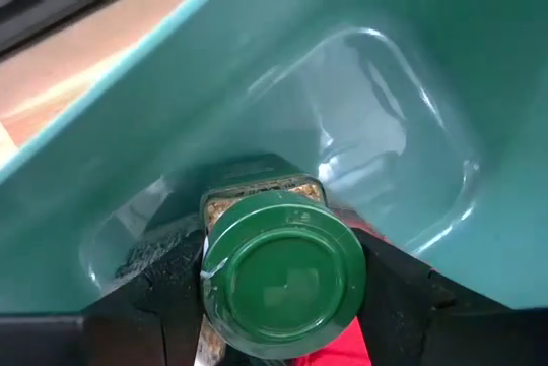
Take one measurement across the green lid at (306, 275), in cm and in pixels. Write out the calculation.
True span ~ 4.3 cm
Endpoints: (202, 275), (364, 275)
Span in the image = 364 - 202 = 162 px
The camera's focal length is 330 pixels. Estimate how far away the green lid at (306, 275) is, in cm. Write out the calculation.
Distance from the camera = focal length * true span / span in the image = 330 * 4.3 / 162 = 8.8 cm
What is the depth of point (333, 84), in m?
0.184
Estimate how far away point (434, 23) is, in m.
0.162
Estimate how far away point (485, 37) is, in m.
0.147
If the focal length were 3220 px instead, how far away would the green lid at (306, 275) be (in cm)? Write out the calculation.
Distance from the camera = focal length * true span / span in the image = 3220 * 4.3 / 162 = 85.5 cm
